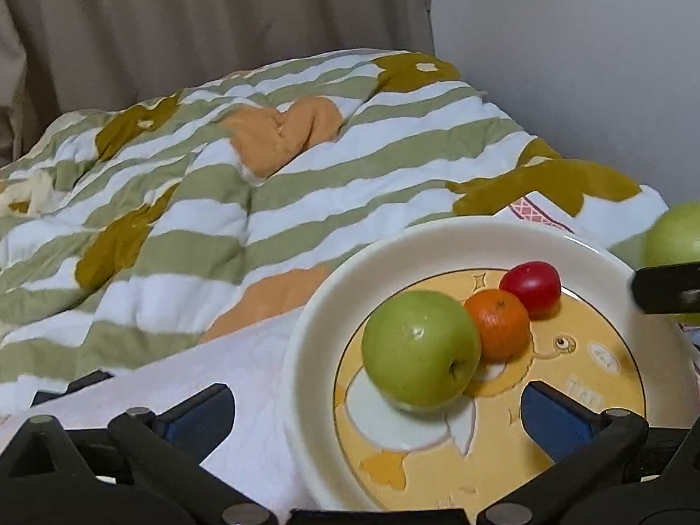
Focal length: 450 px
Query: Is the green apple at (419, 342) to the right of the small red fruit at (535, 283) or to the left of it, in the image?
Result: Left
Query: So the gripper opens to 3 centimeters. Is the green apple too wide for it?
Result: Yes
